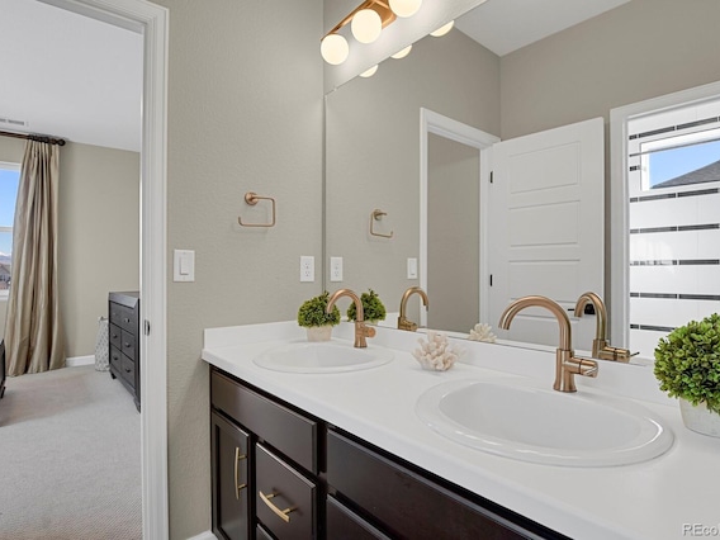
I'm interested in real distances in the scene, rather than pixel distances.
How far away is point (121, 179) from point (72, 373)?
239 cm

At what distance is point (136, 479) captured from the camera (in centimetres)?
232

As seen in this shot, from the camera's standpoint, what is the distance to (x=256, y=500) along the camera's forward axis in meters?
1.33

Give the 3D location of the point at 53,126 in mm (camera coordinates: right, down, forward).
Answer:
(-3216, -1512, 4373)

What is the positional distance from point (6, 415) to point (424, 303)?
11.8 feet

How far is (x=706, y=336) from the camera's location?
76 cm

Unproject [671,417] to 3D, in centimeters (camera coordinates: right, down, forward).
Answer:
(66, 31, 88)

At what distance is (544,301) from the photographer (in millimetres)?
1093

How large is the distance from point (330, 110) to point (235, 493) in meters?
1.68

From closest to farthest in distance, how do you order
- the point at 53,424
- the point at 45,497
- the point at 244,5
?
the point at 244,5 < the point at 45,497 < the point at 53,424

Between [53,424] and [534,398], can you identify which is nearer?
[534,398]

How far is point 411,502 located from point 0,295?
569 centimetres

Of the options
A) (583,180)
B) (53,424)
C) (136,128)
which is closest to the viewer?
(583,180)

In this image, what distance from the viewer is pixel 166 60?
156 cm

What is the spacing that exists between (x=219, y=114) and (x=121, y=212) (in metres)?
4.35

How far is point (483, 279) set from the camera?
1.39 metres

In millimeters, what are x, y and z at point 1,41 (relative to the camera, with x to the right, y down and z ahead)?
(-2310, -1476, 2684)

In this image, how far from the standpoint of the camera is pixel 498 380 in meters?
1.12

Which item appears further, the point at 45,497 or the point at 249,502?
the point at 45,497

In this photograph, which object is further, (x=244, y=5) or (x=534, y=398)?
(x=244, y=5)

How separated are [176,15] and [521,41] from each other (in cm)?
126

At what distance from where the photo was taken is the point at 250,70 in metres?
1.78

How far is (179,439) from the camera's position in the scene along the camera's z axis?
161 cm
